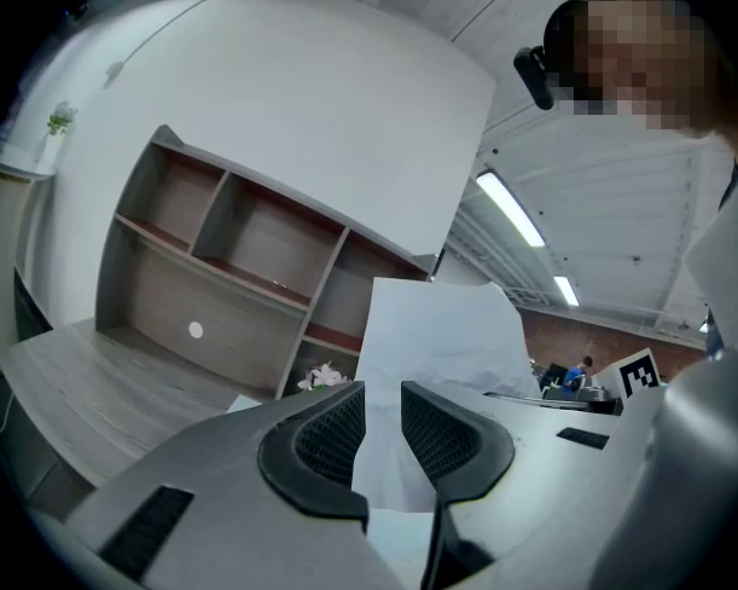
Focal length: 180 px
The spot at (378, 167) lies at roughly 20 inches from the camera.
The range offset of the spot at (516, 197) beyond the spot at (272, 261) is 29 inches.
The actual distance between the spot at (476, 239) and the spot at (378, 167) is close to 107 inches.
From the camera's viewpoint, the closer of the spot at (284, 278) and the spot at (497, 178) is the spot at (284, 278).
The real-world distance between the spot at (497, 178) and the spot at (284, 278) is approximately 66 inches.
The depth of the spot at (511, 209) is 52 inches.
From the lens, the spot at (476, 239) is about 102 inches away.
